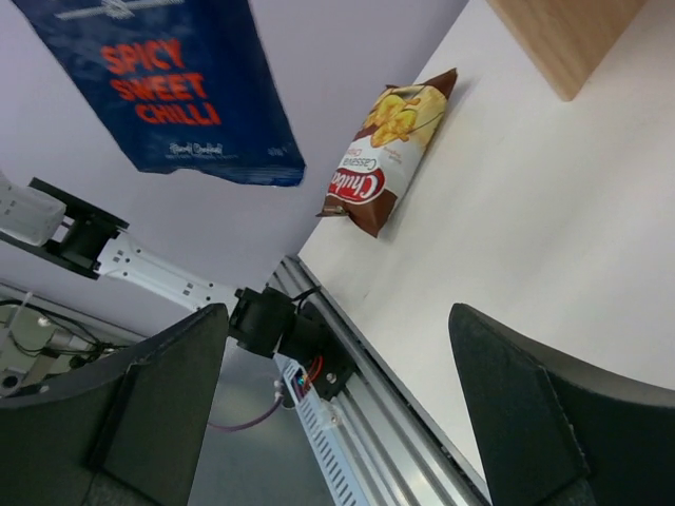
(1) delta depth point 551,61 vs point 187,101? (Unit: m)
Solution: 0.226
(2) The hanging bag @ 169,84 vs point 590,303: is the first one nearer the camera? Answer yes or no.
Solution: yes
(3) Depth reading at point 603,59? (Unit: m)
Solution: 0.465
